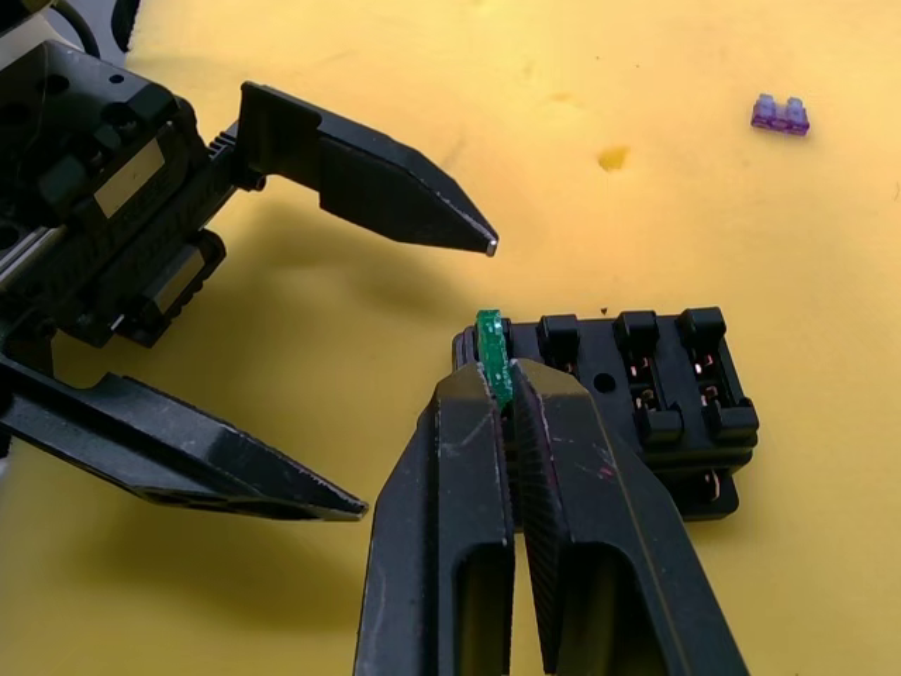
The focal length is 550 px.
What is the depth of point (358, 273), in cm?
16.8
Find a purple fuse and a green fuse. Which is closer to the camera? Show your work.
Purple fuse: pixel (786, 119), depth ≈ 19.6 cm
Green fuse: pixel (493, 345), depth ≈ 12.3 cm
Depths: 12.3 < 19.6
Answer: green fuse
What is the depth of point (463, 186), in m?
0.186
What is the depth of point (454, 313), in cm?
16.1
